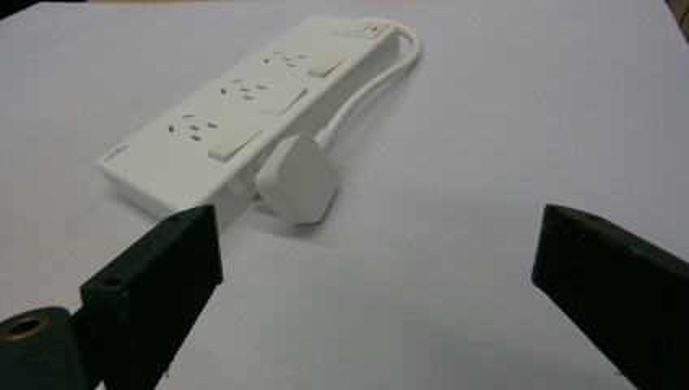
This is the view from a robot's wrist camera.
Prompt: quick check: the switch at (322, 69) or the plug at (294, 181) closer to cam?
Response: The plug is closest.

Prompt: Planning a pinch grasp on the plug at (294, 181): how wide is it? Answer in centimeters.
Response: I'd say 3.7 cm.

